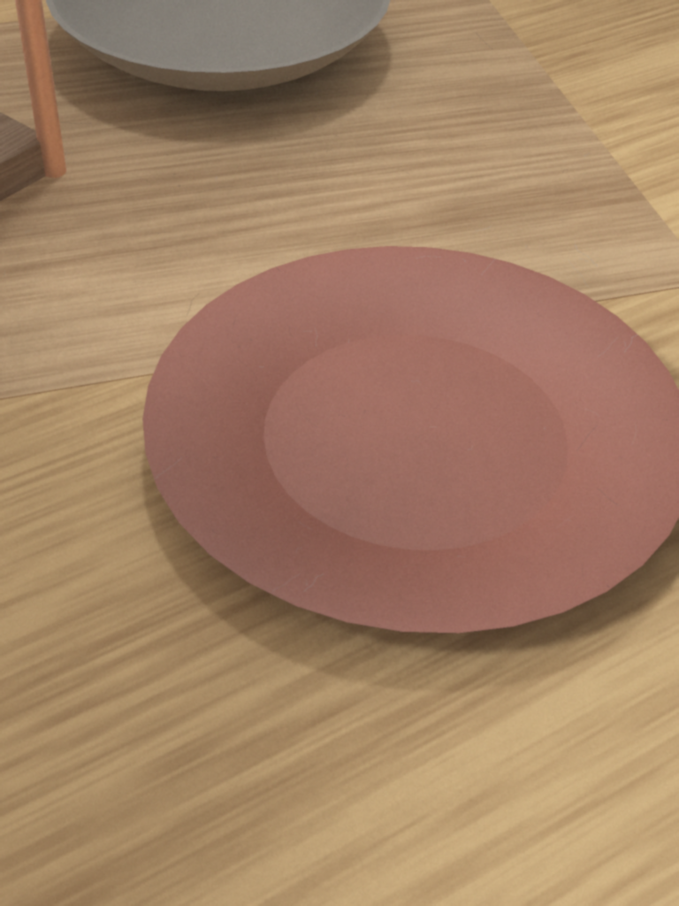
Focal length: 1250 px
What's the distance to the plate at <416, 439> from the camera position?
A. 0.408 m
B. 0.256 m
A
Estimate how far from the lens the point at <564, 251> is.
A. 0.945 m
B. 0.490 m
B
From the camera, how far is the point at <619, 523>?
A. 0.374 m
B. 0.208 m
A
Camera distance of the point at <667, 93>?
A. 0.970 m
B. 0.579 m
C. 2.718 m
D. 1.623 m
B
Can you tell me whether the point at <118, 744> or the point at <428, 494> is closer to the camera?
A. the point at <428, 494>
B. the point at <118, 744>
B
Estimate how far from the lens the point at <307, 362> is.
A. 0.959 m
B. 0.644 m
C. 0.291 m
D. 0.433 m
D
